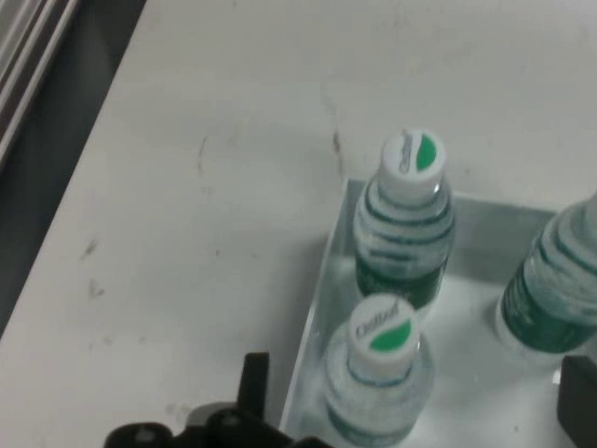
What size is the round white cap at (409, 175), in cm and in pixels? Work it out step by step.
True size ≈ 3.8 cm
Opposite edges: (404, 203), (419, 130)
Size in the image = √((419 − 404)² + (203 − 130)²) = 75 px
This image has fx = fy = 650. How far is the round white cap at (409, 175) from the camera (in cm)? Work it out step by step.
Depth = focal length × true size / size in the image = 650 × 3.8 / 75 = 32.9 cm
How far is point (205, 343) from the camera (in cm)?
49.4
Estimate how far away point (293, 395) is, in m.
0.396
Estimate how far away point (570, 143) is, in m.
0.538
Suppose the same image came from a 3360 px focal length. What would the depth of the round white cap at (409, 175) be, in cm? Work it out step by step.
Depth = focal length × true size / size in the image = 3360 × 3.8 / 75 = 170.2 cm
